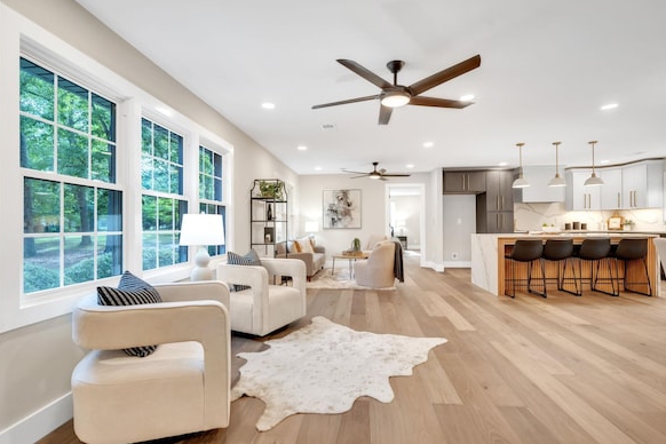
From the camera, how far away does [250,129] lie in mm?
4503

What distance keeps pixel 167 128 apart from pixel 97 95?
785 millimetres

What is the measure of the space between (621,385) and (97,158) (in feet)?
13.2

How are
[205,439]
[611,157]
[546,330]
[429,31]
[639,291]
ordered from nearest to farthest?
[205,439] < [429,31] < [546,330] < [639,291] < [611,157]

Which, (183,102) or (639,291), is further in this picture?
(639,291)

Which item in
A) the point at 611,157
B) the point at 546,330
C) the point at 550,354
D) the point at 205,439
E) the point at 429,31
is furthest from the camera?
the point at 611,157

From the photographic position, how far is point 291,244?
20.8 feet

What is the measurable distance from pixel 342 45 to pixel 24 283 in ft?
8.36

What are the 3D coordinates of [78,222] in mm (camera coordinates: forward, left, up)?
(2043, 1678, -4)

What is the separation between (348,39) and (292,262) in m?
2.29

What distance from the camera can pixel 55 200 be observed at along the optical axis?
6.19 ft

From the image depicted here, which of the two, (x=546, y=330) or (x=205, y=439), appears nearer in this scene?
(x=205, y=439)

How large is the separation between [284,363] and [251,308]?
0.70 meters

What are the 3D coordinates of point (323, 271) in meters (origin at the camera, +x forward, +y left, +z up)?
(7.33, 0.23, -1.19)

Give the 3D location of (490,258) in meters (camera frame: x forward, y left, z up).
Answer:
(5.13, -2.64, -0.61)

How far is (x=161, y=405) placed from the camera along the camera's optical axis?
152 cm

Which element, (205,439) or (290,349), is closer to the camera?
(205,439)

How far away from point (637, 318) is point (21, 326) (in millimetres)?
5645

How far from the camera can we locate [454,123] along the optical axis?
415cm

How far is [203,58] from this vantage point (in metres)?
2.59

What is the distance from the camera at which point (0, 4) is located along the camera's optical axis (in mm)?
1499

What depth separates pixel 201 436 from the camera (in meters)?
1.67

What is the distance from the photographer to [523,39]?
7.53ft
